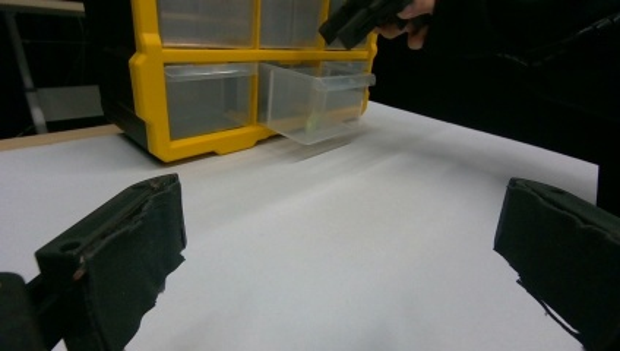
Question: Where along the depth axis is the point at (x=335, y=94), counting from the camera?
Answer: 15.0 inches

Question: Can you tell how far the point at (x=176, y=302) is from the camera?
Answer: 7.5 inches

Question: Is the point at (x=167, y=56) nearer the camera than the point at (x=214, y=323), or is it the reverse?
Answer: the point at (x=214, y=323)

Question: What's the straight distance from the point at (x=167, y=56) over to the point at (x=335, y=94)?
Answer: 7.3 inches

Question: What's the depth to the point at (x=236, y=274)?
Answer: 8.5 inches

